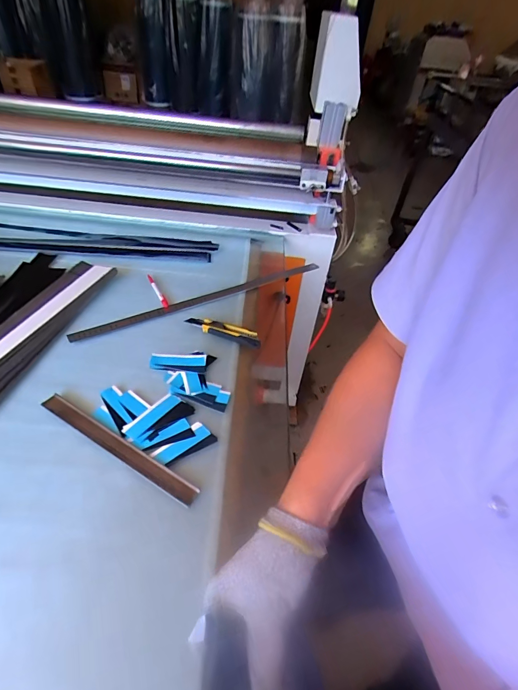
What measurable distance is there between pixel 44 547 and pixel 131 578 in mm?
114

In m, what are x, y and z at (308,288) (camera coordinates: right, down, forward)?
(0.165, -0.189, 1.261)

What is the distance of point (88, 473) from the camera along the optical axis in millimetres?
525

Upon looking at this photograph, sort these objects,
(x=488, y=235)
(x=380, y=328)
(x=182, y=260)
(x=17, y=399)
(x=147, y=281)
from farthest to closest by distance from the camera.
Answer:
(x=182, y=260) → (x=147, y=281) → (x=17, y=399) → (x=380, y=328) → (x=488, y=235)

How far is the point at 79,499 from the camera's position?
19.62 inches

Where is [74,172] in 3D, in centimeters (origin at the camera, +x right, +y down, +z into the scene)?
(-51.7, -48.4, 105.1)

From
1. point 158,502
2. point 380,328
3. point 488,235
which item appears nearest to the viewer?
point 488,235

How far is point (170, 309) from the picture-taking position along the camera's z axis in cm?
81.3

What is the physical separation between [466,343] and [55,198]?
1.345 metres

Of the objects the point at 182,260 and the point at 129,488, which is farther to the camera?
the point at 182,260

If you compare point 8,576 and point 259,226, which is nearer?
point 8,576

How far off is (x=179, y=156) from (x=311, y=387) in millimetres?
1101

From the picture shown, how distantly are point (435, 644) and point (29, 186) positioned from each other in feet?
4.674

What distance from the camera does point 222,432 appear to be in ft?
1.899

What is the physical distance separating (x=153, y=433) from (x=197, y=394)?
9.9 cm

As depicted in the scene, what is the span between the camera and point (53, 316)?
2.402ft

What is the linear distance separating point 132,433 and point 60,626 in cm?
23.3

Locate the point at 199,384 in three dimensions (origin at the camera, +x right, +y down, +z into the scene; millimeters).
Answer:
(-102, 67, 645)

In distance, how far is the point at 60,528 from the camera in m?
0.474

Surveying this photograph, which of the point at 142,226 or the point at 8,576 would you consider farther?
the point at 142,226

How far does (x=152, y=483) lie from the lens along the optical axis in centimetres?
51.8

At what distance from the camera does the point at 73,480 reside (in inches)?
20.22

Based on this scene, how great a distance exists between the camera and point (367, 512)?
453mm
